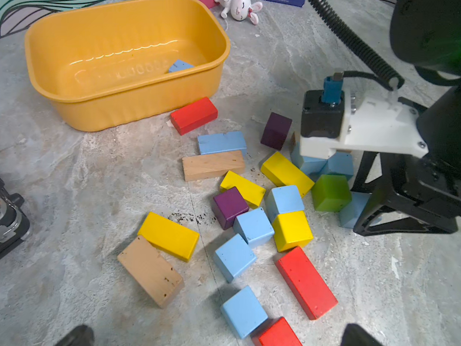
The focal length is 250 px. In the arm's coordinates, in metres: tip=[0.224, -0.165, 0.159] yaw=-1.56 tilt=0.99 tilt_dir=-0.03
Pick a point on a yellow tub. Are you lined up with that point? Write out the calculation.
Yellow tub: at (112, 106)
Where the gripper would land if lowered vertically: (207, 338)
Error right in the image ≈ -0.119 m
Error up in the image ≈ 0.227 m
Image right, in the arm's axes = (cos(yaw), sin(yaw)) = (cos(-1.56), sin(-1.56)) = (0.011, -1.000)
Image up, in the arm's axes = (-sin(yaw), cos(yaw)) = (1.000, 0.011)
Move = error right * image right + error up * image up = -0.119 * (0.011, -1.000) + 0.227 * (1.000, 0.011) = (0.226, 0.121) m
New position = tip + move = (0.224, -0.165) + (0.226, 0.121) = (0.450, -0.044) m
Length of the move = sqrt(0.226^2 + 0.121^2) = 0.256 m
Lined up (within 0.02 m)? 0.256 >= 0.02, so no
